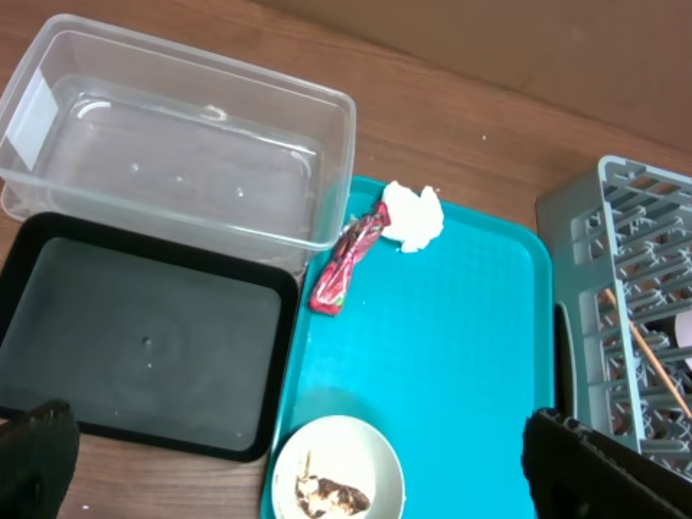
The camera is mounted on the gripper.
Pixel (67, 356) and pixel (251, 221): which of them is farther from the lens?
Answer: Pixel (251, 221) is farther.
Find the distance between pixel (548, 340) and the camera.
Answer: It's about 57.5 cm away.
In this picture, how far from the camera is pixel (281, 110)?
Answer: Approximately 52.0 cm.
the camera and pixel (395, 475) more than 60 cm apart? Write 1 for yes and 0 for no.
Answer: 0
How far does the camera sit from pixel (88, 58)?
Answer: It's 46.3 cm away.
